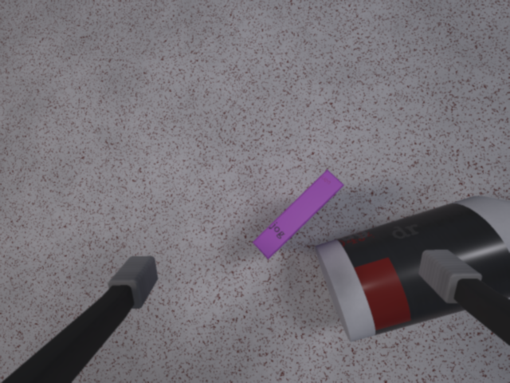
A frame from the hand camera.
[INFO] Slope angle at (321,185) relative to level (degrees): 0
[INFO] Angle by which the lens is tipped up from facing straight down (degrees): 13
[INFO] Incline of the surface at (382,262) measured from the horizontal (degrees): 24
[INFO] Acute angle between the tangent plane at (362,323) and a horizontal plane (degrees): 30
